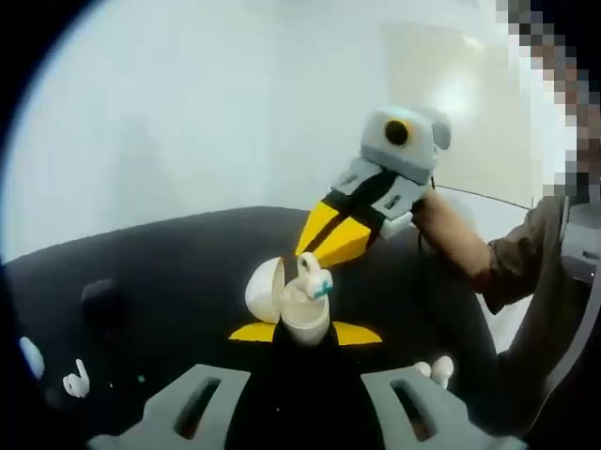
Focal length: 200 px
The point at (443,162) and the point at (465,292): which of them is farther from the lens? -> point at (443,162)
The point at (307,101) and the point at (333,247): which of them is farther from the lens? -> point at (307,101)
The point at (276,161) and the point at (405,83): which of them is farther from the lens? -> point at (276,161)
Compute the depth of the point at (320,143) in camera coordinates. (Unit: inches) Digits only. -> 28.1
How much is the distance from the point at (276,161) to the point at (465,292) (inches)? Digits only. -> 31.8
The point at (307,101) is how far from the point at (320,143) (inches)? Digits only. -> 8.1
